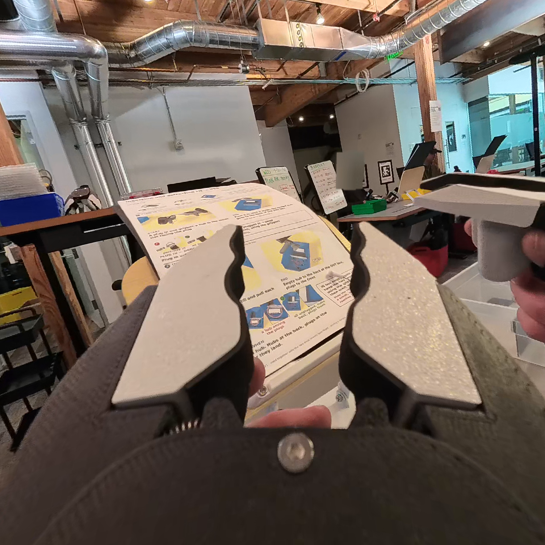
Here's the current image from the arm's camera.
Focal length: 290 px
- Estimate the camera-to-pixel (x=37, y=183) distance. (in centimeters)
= 125
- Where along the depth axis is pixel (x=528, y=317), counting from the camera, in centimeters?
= 20
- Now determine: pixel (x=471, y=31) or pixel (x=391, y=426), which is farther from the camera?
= pixel (x=471, y=31)
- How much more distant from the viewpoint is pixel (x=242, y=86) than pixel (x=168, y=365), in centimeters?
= 449
